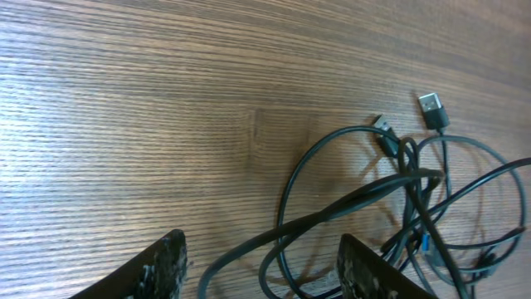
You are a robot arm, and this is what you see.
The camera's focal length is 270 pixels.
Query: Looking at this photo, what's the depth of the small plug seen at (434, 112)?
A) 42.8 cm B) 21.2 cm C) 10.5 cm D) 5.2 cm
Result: B) 21.2 cm
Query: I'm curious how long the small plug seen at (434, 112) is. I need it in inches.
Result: 1.2 in
